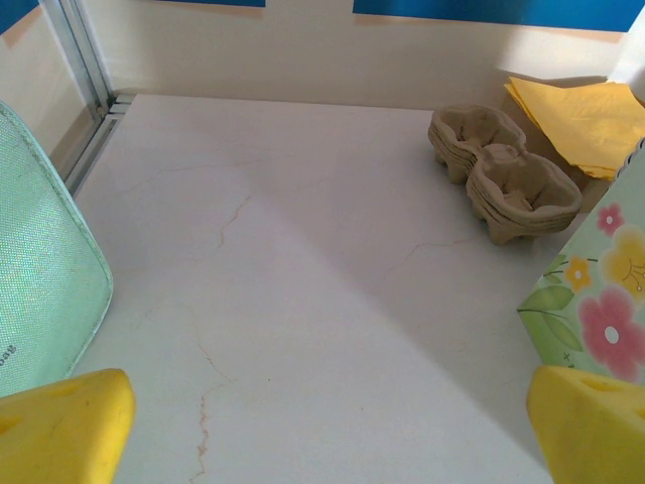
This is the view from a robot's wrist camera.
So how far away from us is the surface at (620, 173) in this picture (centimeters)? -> 26.9 cm
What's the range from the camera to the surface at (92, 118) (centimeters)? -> 61.3 cm
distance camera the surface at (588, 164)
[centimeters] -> 47.4 cm
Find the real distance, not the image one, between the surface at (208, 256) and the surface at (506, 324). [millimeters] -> 313 mm
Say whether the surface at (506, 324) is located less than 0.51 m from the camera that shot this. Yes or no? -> Yes
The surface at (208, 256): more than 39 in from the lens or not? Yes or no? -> No
